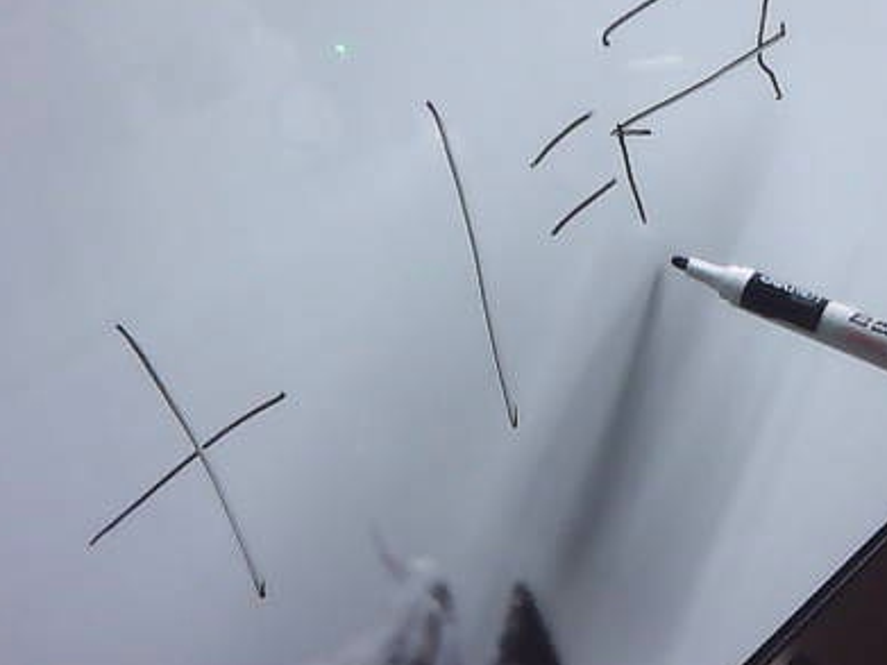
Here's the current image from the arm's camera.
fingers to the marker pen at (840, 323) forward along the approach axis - 21.4 centimetres
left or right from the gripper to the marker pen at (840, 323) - right
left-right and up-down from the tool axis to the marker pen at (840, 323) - 9.4 centimetres right, 11.6 centimetres down
